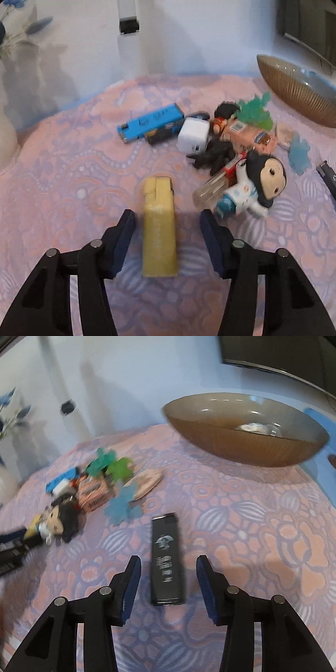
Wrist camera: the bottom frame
Range to the spot at pixel (115, 420)? In inches, please. No need to be exact. Leave out the unit.
15
Range to the black lighter @ (167, 561)? In inches, please. No need to be exact. Leave out the unit.
5
Range to the doll @ (58, 526)? In inches, please. No need to be exact. Leave out the unit.
6
Range to the spot at pixel (255, 595)? In inches, please. No need to be exact. Leave out the unit.
4
